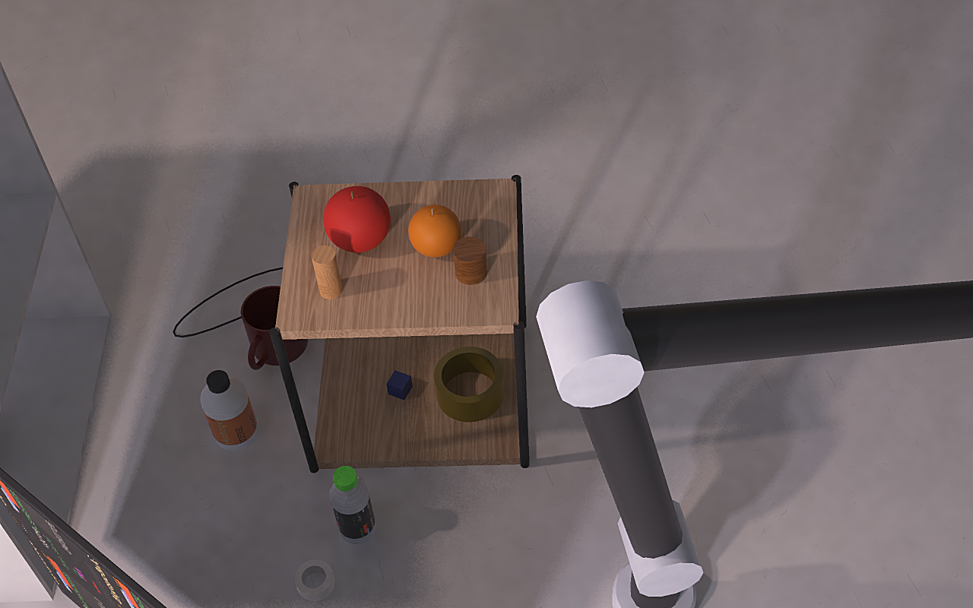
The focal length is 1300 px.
Q1. In this picture, how far from the camera is pixel (522,33) in m? Format: JSON
A1. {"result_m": 2.38}

Q2. Depth of pixel (326,380) from the viewer in m? Format: JSON
A2. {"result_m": 1.89}

Q3. Please tell me the depth of the block at (399,384) as seen from the camera. In m, please. Format: JSON
A3. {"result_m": 1.85}

Q4. which one closer to camera, pixel (750,172) or pixel (385,239)? Format: JSON
A4. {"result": "pixel (385,239)"}

Q5. The cylinder at (327,272) is how far from the camera in m? Format: JSON
A5. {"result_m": 1.56}

Q6. From the camera, how far is the bottle at (229,411) in m? Format: JSON
A6. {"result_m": 1.77}

Q7. How far is pixel (353,397) from me, looking through this camera in m? Format: JSON
A7. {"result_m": 1.87}

